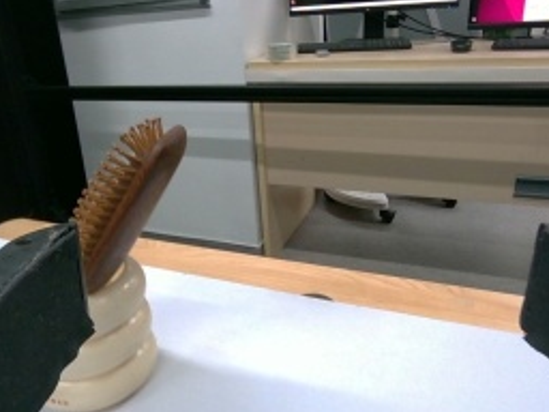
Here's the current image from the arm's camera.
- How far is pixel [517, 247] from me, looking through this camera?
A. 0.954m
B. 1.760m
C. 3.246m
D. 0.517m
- B
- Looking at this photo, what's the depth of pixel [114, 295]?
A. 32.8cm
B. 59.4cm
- A
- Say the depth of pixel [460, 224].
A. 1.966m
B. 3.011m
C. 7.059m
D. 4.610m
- A
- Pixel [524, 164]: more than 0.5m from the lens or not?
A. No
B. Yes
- B
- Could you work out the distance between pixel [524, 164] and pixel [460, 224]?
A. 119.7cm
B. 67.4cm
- B
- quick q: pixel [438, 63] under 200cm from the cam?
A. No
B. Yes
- B
